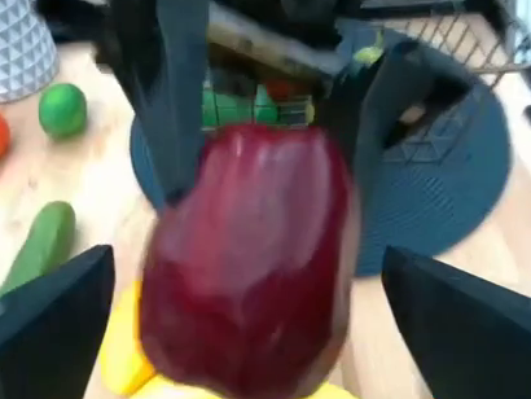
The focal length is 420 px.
Q1. Hey, can you tell me whether the gripper is to the left of the yellow banana near (x=128, y=372)?
A1. no

Q2. Distance check: which is farther from the gripper's fingertips, the dark maroon apple near (x=249, y=259) or the cucumber near (x=44, y=251)?
A2. cucumber

Q3. In comparison to the dark maroon apple near (x=249, y=259), how is the yellow banana near (x=128, y=372) placed relative to the camera: closer or farther?
A3. farther

Q4. Considering only the vertical axis of the image, is the dark maroon apple near (x=249, y=259) down or up from the yellow banana near (x=128, y=372)?
A4. up

